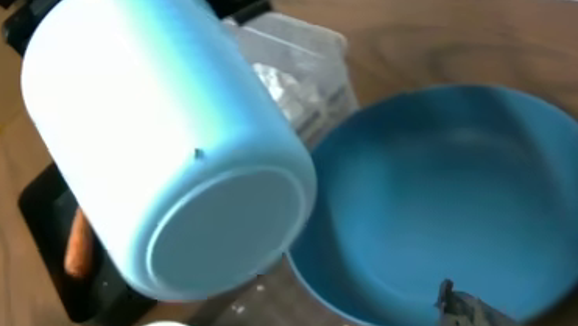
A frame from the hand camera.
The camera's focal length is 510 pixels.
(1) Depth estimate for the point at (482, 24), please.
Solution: Approx. 51.1 cm.
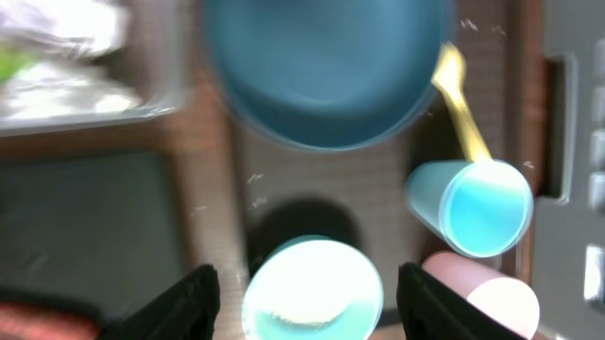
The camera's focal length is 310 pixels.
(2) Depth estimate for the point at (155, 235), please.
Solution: Approx. 28.4 cm.
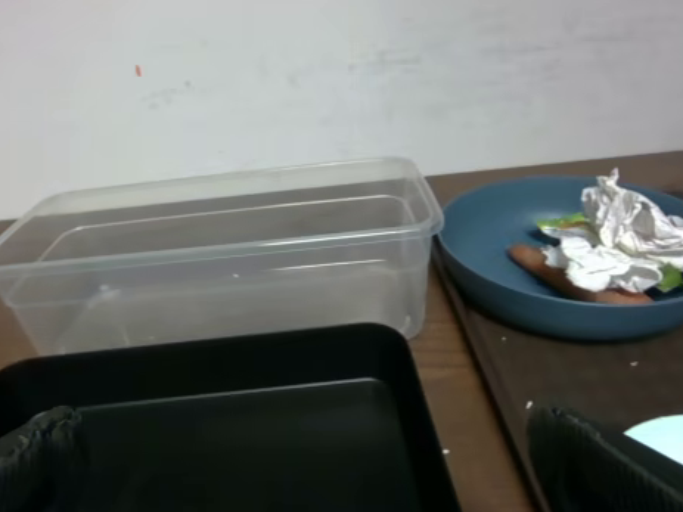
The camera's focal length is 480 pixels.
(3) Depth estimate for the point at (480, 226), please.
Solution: Approx. 45.4 cm.
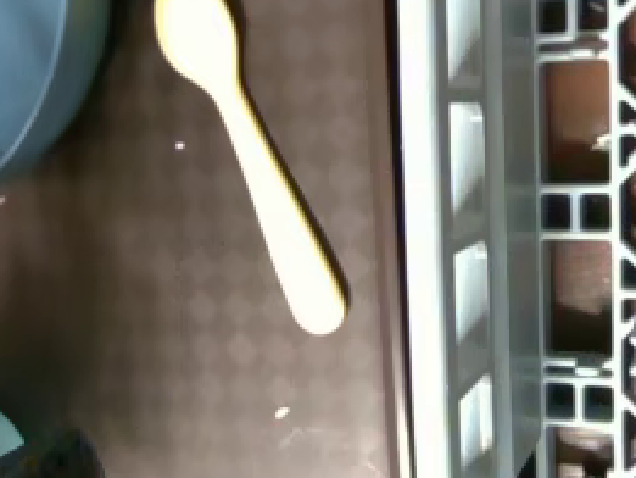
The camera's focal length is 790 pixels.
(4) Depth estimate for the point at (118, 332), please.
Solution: Approx. 37.6 cm.
